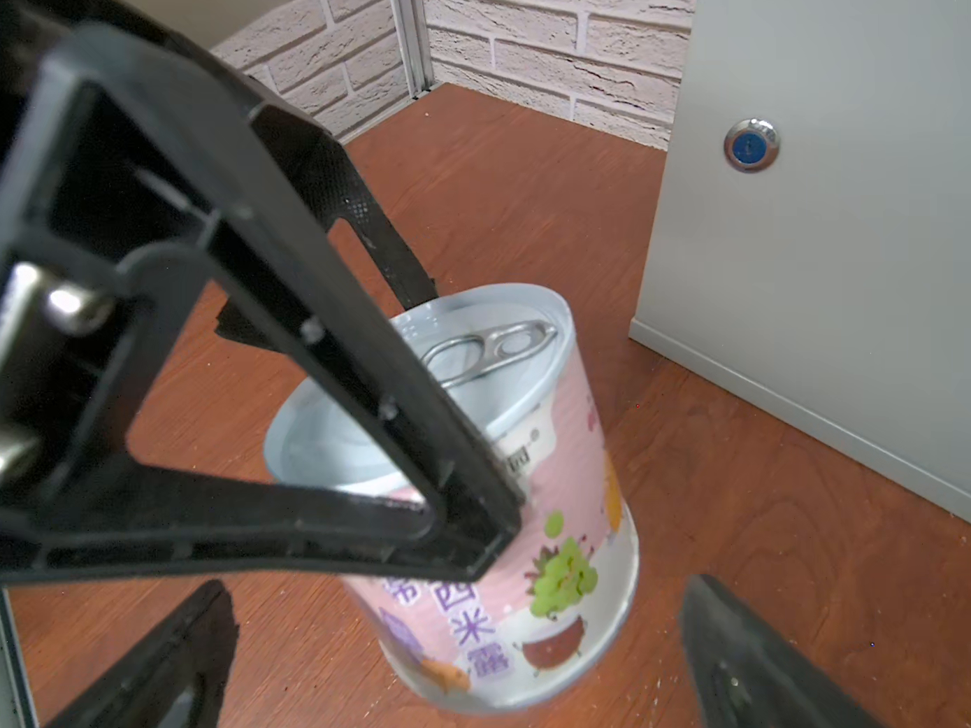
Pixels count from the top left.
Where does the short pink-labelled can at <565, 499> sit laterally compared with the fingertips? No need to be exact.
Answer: 2 cm right
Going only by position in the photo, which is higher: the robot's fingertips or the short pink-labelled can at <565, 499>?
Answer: the short pink-labelled can at <565, 499>
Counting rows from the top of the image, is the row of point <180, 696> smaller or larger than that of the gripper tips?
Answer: larger
